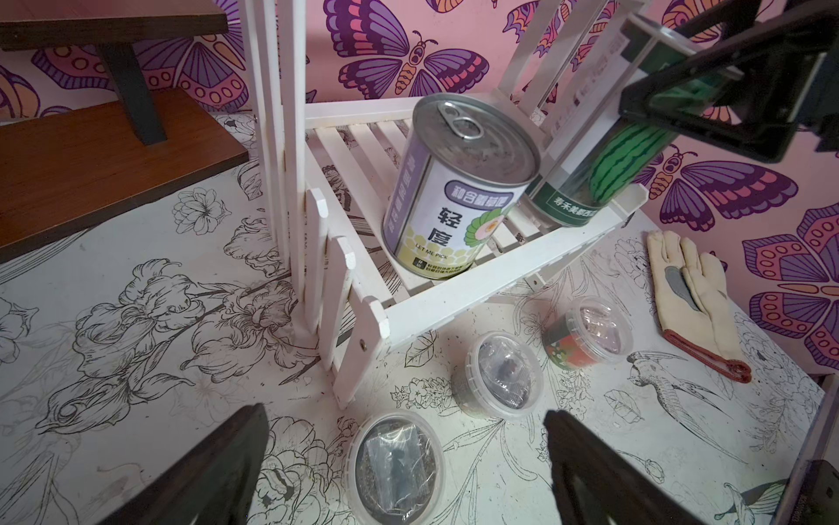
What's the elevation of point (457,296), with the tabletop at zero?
14.2 centimeters

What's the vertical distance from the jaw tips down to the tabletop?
19.2 centimeters

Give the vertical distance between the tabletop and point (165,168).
1.5 centimeters

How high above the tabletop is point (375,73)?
4.3 centimeters

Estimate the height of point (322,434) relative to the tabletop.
0.0 centimeters

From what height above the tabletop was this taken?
29.5 centimeters

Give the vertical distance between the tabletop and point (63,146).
1.5 centimeters

